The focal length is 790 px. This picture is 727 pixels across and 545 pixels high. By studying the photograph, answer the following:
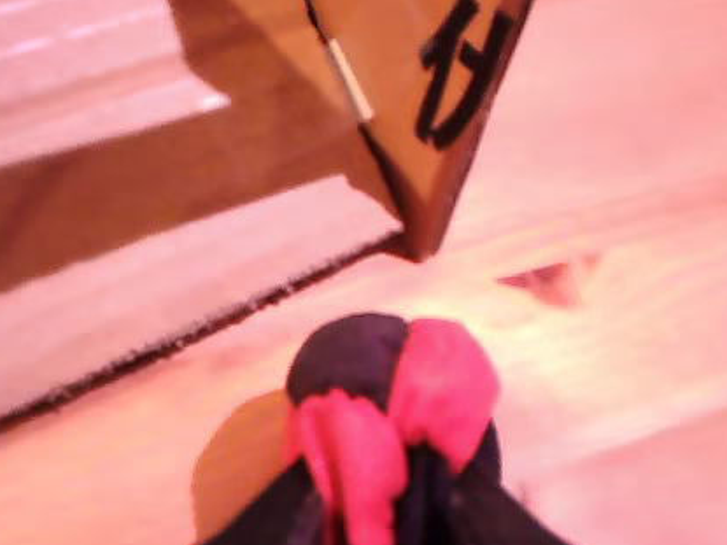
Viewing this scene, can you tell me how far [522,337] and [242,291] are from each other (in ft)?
0.208

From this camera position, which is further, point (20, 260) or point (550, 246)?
point (550, 246)

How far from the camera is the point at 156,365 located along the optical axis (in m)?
0.156

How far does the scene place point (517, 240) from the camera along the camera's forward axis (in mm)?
193

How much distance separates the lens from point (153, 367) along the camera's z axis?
0.156m

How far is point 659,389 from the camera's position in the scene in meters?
0.179

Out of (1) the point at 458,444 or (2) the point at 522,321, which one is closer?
(1) the point at 458,444

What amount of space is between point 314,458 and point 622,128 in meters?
0.154

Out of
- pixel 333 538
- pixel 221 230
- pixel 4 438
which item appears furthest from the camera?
pixel 221 230

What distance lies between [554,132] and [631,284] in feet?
0.160

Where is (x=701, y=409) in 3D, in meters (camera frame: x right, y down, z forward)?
(0.075, 0.031, 0.178)

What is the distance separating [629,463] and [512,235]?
0.193 ft

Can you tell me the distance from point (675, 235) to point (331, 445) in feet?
0.442

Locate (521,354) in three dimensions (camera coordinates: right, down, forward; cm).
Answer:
(3.5, 1.8, 17.6)

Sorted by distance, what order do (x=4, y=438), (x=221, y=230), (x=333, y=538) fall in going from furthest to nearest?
1. (x=221, y=230)
2. (x=4, y=438)
3. (x=333, y=538)

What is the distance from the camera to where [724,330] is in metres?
0.192

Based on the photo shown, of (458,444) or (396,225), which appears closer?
(458,444)

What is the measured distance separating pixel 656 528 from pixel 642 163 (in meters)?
0.099

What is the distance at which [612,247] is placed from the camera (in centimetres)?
19.8

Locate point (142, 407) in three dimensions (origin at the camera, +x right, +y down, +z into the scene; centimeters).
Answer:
(-4.2, 2.6, 15.1)

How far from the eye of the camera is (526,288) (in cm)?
18.6

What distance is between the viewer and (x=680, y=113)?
23.1 centimetres

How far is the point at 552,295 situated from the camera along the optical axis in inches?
7.34
